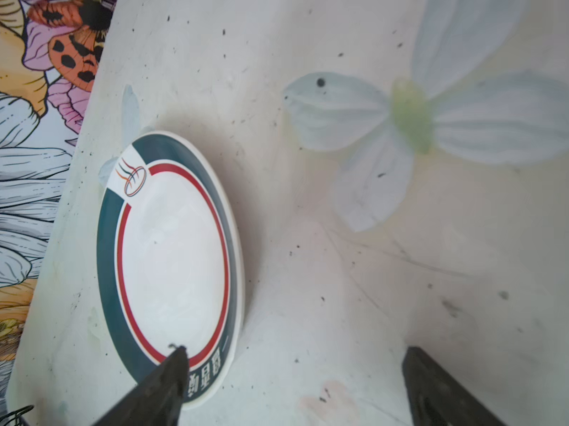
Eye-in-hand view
Which sits closer to the camera, the spot at pixel x=436, y=162 or the spot at pixel x=142, y=188, in this frame?
(A) the spot at pixel x=436, y=162
(B) the spot at pixel x=142, y=188

(A)

What's the 3D distance the spot at pixel x=436, y=162 to the spot at pixel x=142, y=188?
(A) 349 mm
(B) 205 mm

(B)

From the viewpoint of this shot, is the spot at pixel x=130, y=188 under 90 mm away?
(A) No
(B) Yes

(A)

Which is closer to where the photo was taken from, the spot at pixel x=178, y=55 or the spot at pixel x=436, y=345?
(A) the spot at pixel x=436, y=345
(B) the spot at pixel x=178, y=55

(A)

How far apart are the spot at pixel x=178, y=55 and the spot at pixel x=398, y=259 in real space, point to point?
(A) 901 mm
(B) 203 mm
(C) 97 mm
(D) 428 mm

(B)

I want to know how far the spot at pixel x=398, y=259 is from the camera.
(A) 100 mm
(B) 48 mm
(C) 431 mm
(D) 207 mm

(A)

